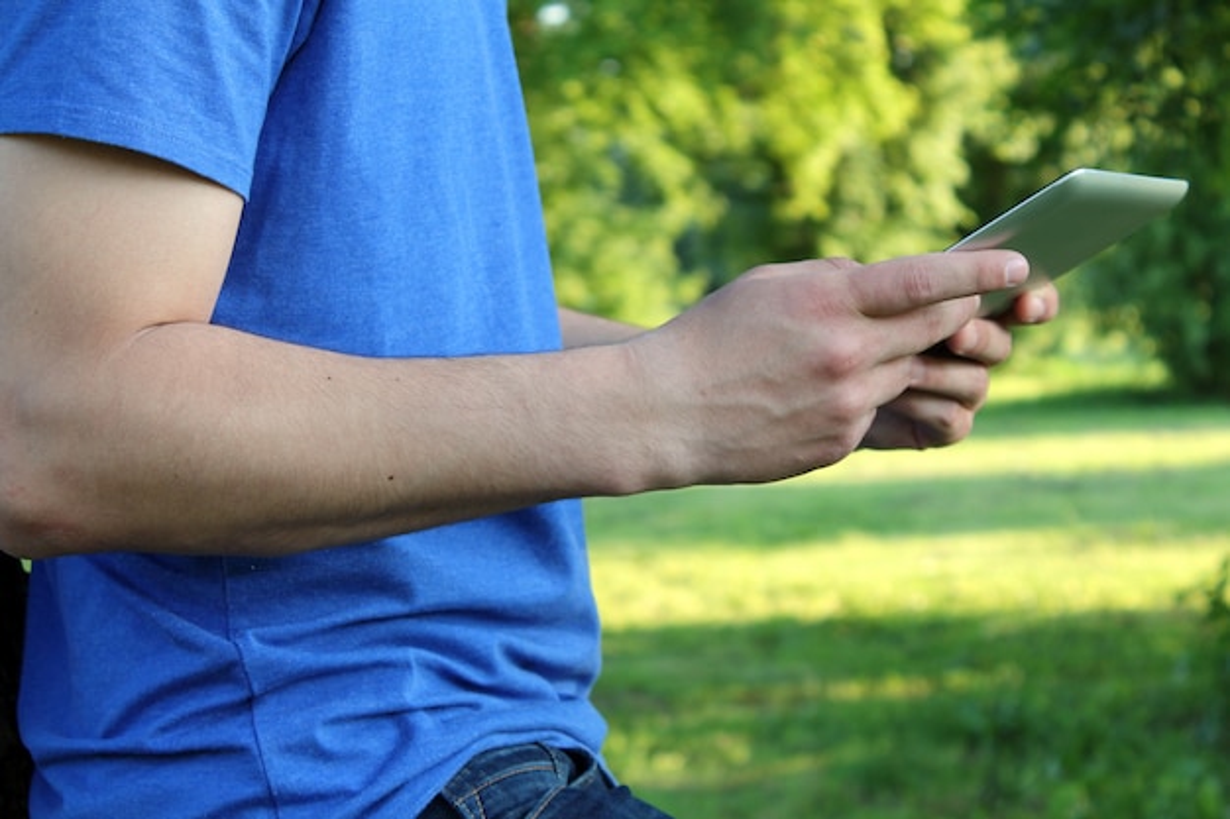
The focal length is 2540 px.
**Does the tablet @ (1071, 222) lie beyond 200 cm of the camera? (yes/no)**
no

**Checking: how far is point (52, 61) from point (348, 323)? No need to be exact.**
16 cm

**Could you estimate how far point (18, 382) is from the camera? No need to be exact.**
95 cm

**how far between point (18, 382) and point (44, 429)
No need to be exact.**
2 cm

